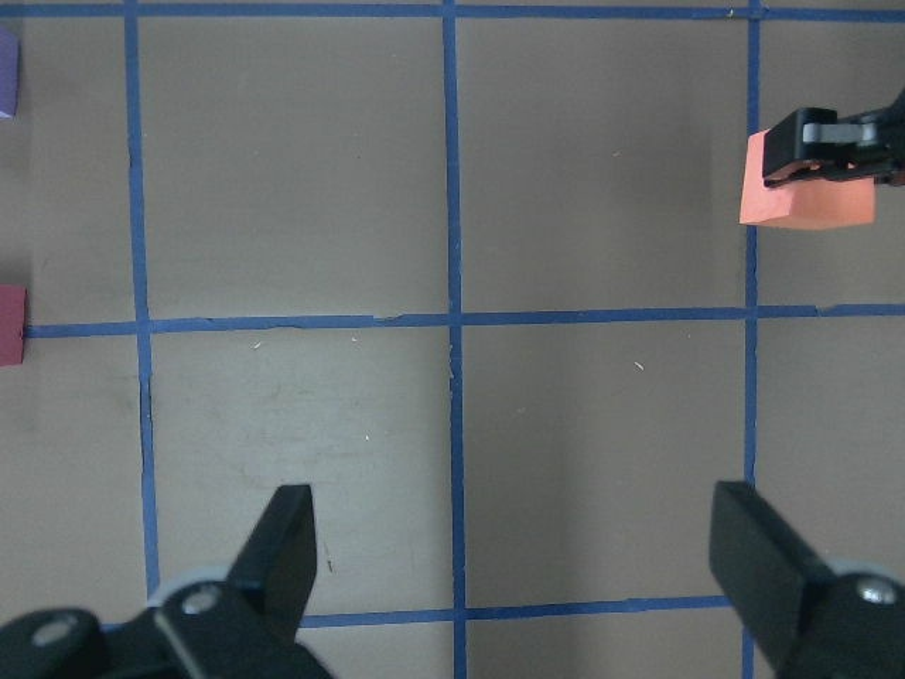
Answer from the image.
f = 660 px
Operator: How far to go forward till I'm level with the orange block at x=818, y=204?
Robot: Roughly 26 centimetres.
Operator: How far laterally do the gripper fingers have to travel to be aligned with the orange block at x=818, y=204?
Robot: It's 20 centimetres right.
